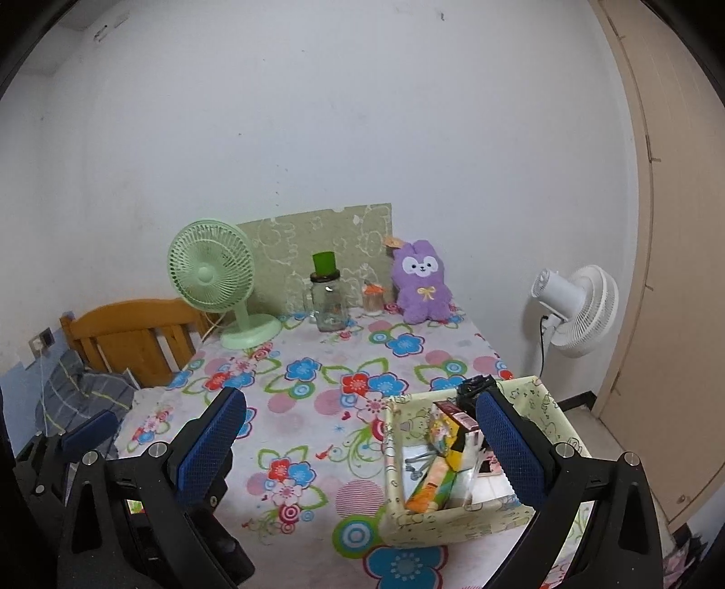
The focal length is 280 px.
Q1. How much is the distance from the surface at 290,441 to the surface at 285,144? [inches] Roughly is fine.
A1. 27 in

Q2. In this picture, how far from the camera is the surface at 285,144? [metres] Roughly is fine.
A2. 0.62 m

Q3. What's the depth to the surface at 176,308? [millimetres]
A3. 749 mm

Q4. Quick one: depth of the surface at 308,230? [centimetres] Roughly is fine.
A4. 72 cm

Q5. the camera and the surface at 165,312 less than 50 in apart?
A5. Yes

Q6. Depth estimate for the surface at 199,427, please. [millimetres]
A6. 77 mm

